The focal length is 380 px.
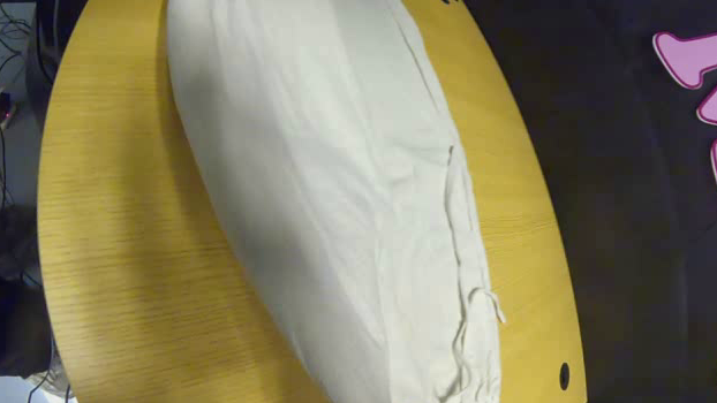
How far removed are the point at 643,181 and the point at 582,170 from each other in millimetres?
128

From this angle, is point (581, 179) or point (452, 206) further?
point (581, 179)

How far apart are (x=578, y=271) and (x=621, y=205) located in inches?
6.89

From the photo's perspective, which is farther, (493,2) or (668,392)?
(493,2)

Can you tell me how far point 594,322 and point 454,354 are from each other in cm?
47.6

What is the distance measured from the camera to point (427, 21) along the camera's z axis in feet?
1.89

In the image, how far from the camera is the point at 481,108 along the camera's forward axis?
0.57 metres

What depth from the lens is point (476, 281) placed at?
0.38 metres

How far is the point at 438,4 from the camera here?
0.66 m

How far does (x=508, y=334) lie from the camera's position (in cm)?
41.2

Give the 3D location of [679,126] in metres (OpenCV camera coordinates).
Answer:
(0.520, -0.168, 0.427)

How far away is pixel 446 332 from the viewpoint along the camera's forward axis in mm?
318

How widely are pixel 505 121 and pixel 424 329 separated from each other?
0.49 metres

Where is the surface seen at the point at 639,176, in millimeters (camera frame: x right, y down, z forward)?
(485, -69, 511)

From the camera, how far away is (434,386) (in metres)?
0.28

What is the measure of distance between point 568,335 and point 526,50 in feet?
2.17

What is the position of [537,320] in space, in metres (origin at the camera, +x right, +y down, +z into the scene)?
(0.268, 0.195, 0.477)

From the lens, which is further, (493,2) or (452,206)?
(493,2)

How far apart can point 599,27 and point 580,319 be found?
26.02 inches

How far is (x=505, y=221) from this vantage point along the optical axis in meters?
0.49

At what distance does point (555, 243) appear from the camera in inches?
24.23
